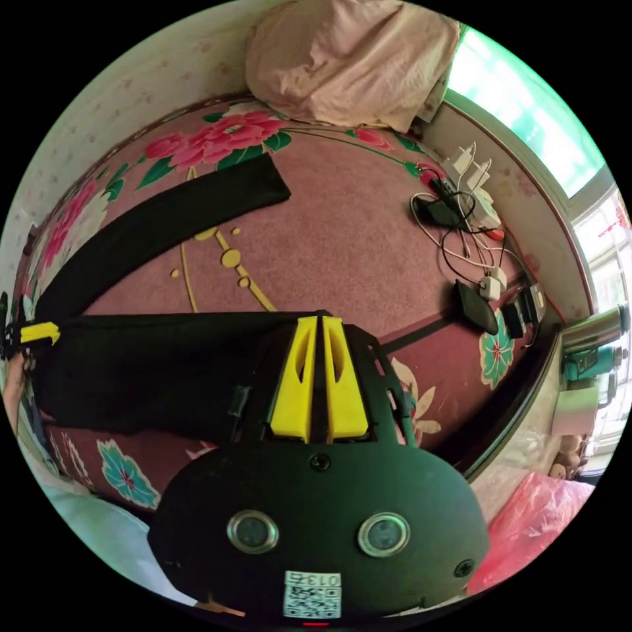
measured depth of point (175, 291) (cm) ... 24.8
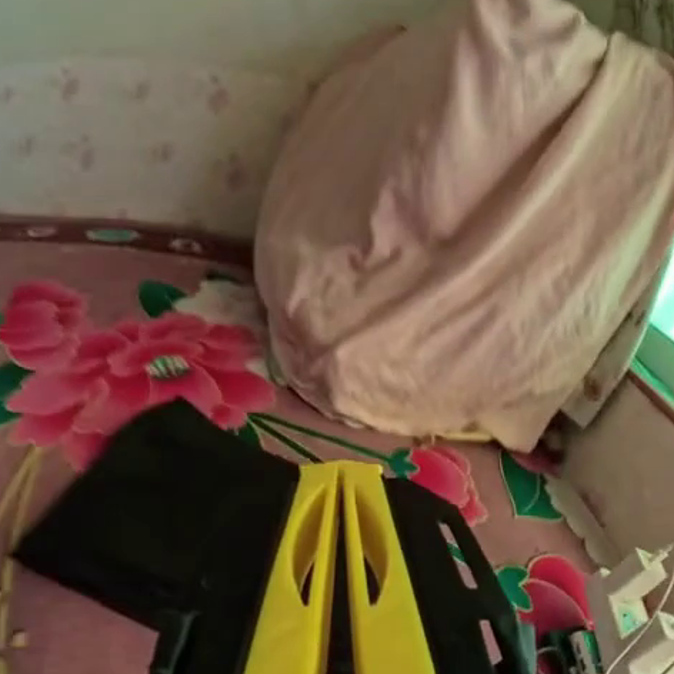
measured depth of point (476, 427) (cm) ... 68.5
